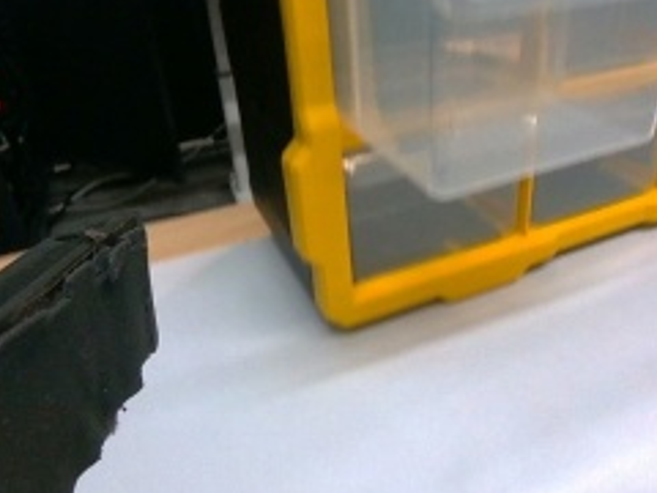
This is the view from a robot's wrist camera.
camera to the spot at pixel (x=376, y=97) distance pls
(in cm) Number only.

23.5

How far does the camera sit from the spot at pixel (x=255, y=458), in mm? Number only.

276

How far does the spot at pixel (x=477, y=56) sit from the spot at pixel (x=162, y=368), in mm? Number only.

233

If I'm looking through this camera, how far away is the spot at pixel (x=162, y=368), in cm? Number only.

33.2

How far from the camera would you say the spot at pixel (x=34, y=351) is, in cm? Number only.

6.9

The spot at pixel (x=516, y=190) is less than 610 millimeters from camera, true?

yes

